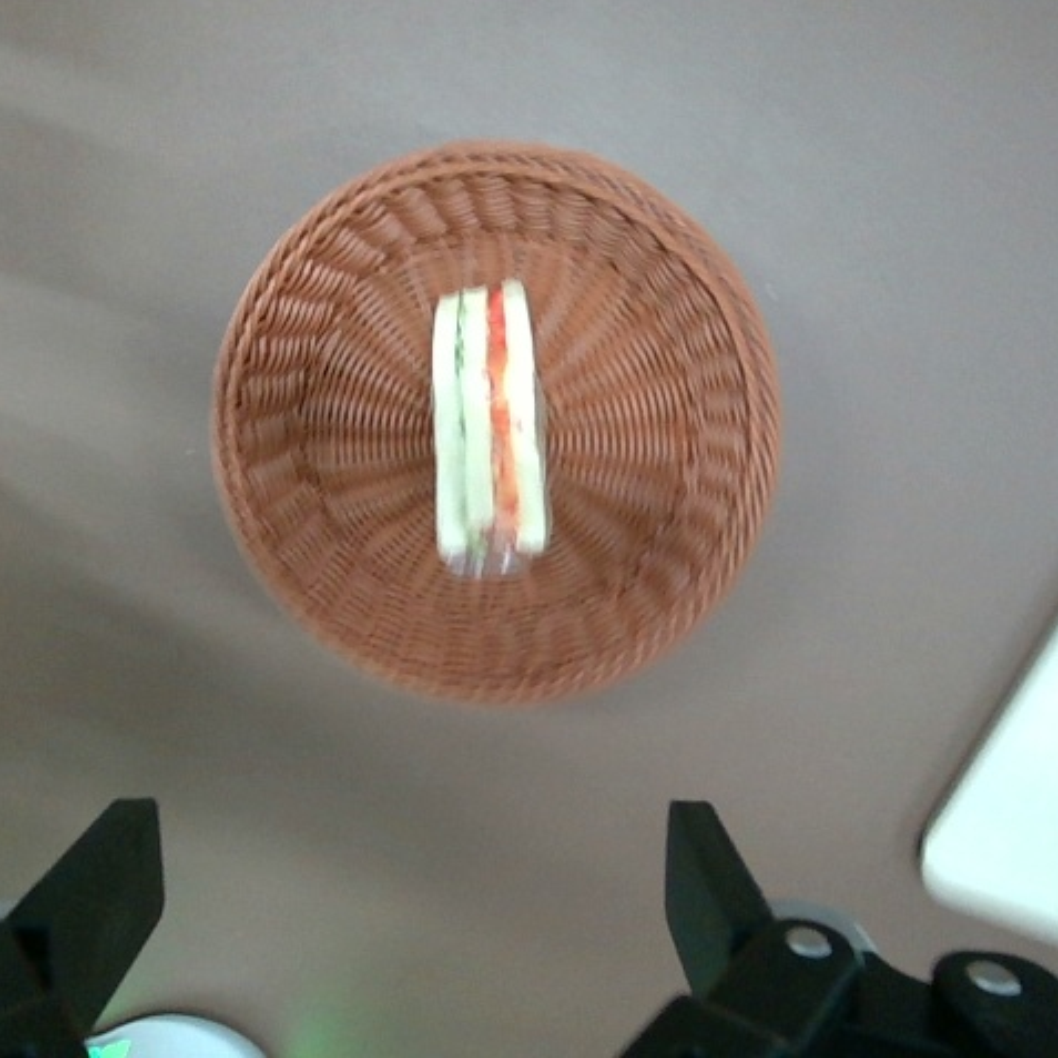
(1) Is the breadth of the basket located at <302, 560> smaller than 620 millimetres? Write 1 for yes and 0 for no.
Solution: 1
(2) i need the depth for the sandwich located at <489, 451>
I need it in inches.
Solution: Roughly 16 inches.
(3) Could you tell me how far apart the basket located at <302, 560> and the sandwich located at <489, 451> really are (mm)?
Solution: The distance is about 152 millimetres.
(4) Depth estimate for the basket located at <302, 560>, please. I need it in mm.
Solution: Estimated at 493 millimetres.
